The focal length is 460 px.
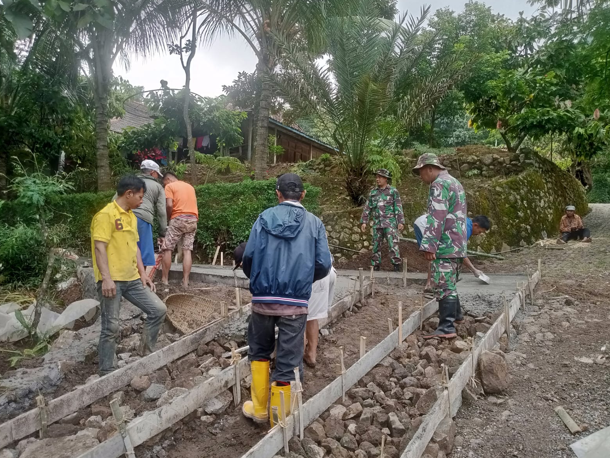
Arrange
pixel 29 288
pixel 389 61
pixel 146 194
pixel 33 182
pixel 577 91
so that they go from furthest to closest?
1. pixel 577 91
2. pixel 389 61
3. pixel 29 288
4. pixel 146 194
5. pixel 33 182

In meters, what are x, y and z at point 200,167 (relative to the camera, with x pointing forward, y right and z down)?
(14.87, -3.38, -1.98)

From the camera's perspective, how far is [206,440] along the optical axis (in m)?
2.95

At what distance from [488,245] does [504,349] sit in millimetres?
5764

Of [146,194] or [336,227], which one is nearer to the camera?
[146,194]

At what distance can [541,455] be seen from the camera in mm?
2654

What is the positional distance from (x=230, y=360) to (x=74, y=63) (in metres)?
10.9

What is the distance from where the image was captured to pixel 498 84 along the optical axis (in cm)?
1194

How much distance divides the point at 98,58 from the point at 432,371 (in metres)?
10.6

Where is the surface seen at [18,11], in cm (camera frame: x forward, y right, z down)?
(356, -223, -169)

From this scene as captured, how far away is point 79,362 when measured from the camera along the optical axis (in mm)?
4024

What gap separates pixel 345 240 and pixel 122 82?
45.5ft

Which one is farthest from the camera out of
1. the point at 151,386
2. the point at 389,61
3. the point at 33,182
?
the point at 389,61

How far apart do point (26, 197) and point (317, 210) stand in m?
5.62

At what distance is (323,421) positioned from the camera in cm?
297

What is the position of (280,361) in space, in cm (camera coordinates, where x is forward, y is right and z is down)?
(290, -16, 84)

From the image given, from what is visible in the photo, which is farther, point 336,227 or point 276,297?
point 336,227

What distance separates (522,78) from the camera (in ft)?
39.3

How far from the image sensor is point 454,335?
14.5ft

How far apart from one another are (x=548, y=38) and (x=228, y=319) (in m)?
12.2

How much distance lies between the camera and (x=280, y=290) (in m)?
2.79

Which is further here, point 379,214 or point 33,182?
point 379,214

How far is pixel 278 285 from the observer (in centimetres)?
279
